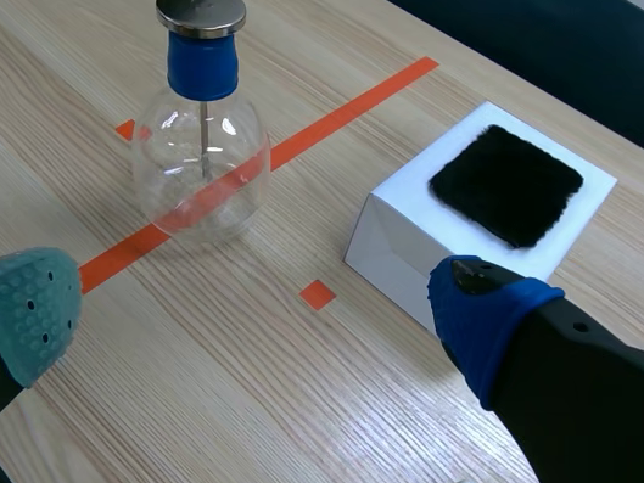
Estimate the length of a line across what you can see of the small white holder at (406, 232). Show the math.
Real span ≈ 16.4 cm
Opposite edges: (402, 307), (541, 133)
Span in the image = √((541 − 402)² + (307 − 133)²) = 223 px
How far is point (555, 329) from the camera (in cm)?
8.0
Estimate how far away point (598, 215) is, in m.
0.43
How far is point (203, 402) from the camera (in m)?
0.29
